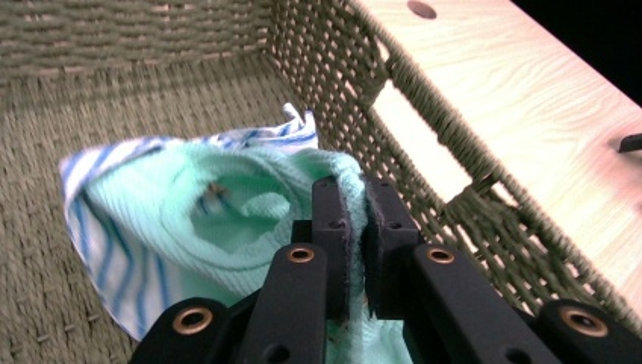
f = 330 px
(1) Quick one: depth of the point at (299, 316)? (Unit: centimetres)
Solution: around 5.4 cm
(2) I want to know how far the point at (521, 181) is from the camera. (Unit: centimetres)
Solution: around 34.0 cm
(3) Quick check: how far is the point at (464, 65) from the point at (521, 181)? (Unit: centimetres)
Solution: around 17.9 cm
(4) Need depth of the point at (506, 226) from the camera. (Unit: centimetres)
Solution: around 16.6 cm
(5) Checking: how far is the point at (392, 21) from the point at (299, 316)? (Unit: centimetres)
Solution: around 46.4 cm
